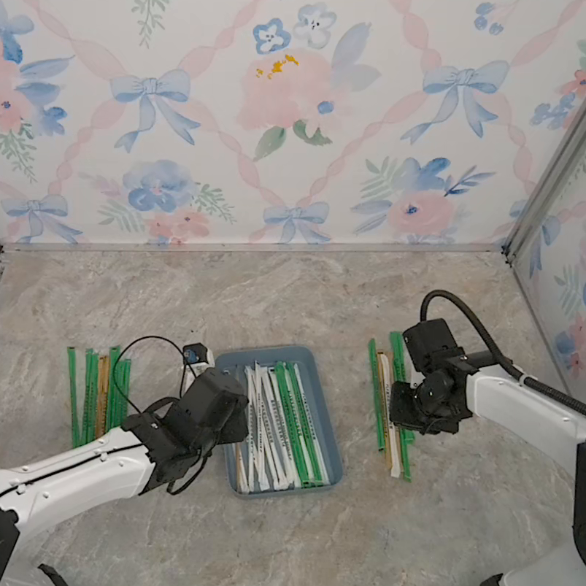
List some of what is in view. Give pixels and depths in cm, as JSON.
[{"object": "green wrapped straw in tray", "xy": [287, 382], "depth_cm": 100.5}]
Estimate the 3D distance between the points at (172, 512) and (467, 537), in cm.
46.2
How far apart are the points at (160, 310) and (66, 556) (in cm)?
49.1
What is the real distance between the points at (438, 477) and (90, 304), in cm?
73.1
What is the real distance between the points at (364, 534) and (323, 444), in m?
0.154
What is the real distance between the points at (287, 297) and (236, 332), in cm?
14.6
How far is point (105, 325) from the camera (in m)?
1.106
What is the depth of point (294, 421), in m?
0.953
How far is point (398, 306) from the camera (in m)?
1.139
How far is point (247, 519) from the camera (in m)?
0.864
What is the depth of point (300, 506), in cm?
87.6
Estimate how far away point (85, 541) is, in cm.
84.1
